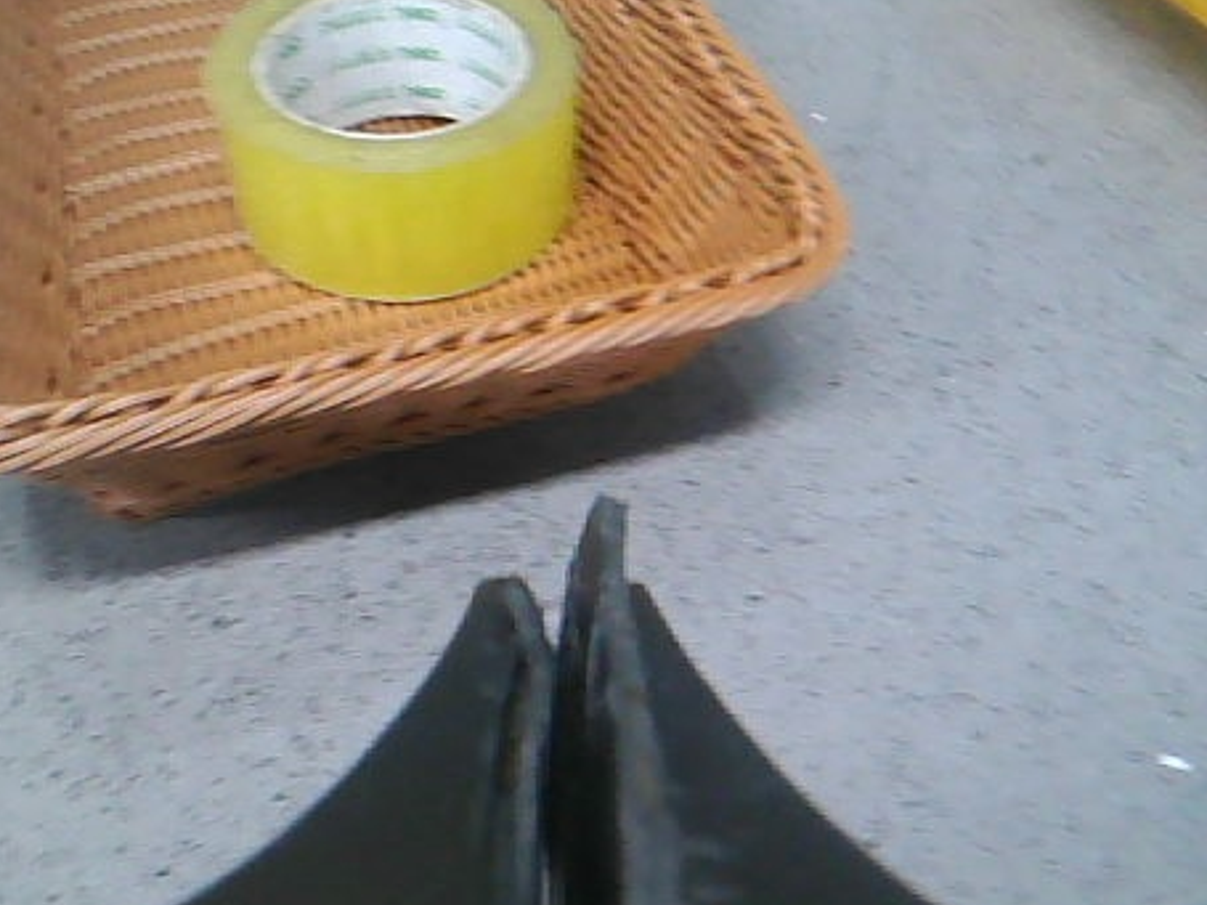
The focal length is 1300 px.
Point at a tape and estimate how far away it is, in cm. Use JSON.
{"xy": [375, 213], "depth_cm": 36.5}
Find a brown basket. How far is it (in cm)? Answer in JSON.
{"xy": [86, 330], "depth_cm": 39.2}
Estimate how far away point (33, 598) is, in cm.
33.9
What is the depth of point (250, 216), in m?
0.394
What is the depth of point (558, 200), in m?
0.400
